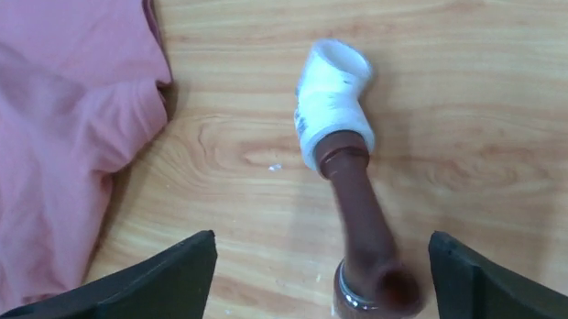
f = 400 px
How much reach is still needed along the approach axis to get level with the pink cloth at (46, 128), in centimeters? Approximately 14.2 cm.
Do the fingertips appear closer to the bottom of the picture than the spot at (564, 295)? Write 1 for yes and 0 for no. 0.
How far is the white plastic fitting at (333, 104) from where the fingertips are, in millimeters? I estimate 79 mm.
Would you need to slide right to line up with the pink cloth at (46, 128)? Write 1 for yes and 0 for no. 0
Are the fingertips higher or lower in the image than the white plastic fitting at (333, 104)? The fingertips are lower in the image.
